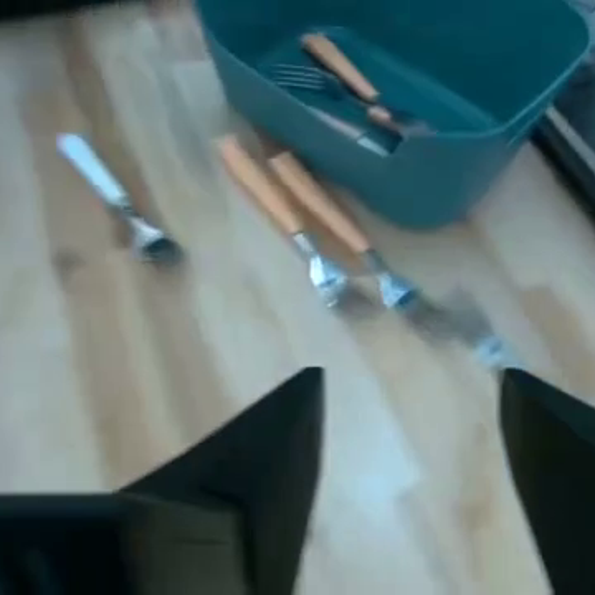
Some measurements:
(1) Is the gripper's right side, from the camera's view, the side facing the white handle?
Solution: no
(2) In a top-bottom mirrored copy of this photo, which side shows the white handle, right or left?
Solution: left
